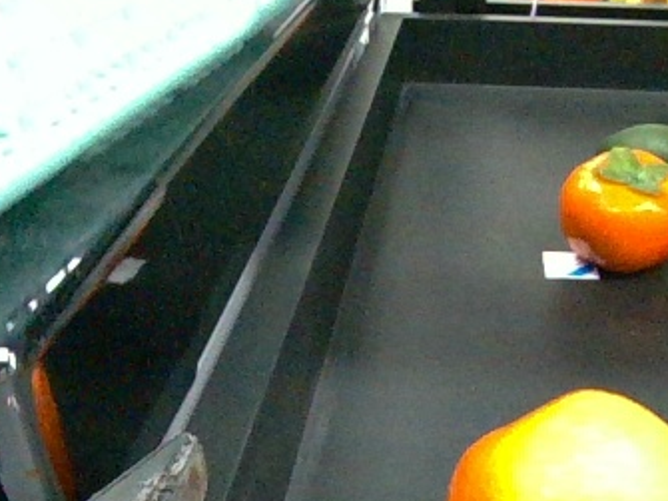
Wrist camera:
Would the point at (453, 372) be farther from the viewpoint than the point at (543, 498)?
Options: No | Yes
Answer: Yes
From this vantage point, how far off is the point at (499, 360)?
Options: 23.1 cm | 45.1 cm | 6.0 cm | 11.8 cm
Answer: 45.1 cm
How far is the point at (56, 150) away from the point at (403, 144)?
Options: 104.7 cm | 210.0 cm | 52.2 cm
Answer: 52.2 cm
